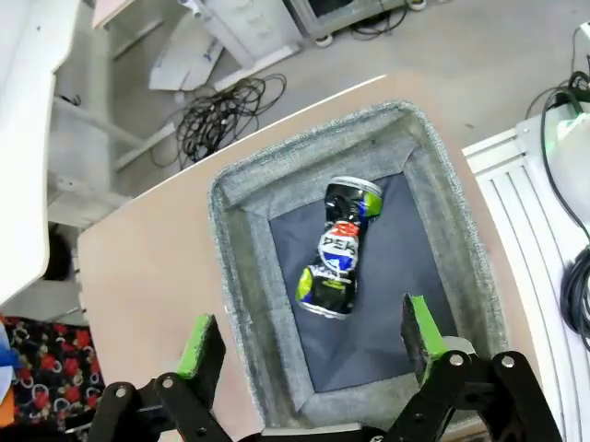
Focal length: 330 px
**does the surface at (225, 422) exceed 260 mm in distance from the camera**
yep

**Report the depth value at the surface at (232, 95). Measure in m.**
about 1.489 m

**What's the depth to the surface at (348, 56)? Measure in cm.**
about 132.0 cm

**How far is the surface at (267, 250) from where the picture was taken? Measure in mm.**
about 375 mm

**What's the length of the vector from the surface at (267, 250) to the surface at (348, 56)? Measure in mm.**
about 1246 mm

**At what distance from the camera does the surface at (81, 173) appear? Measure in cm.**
about 149.3 cm

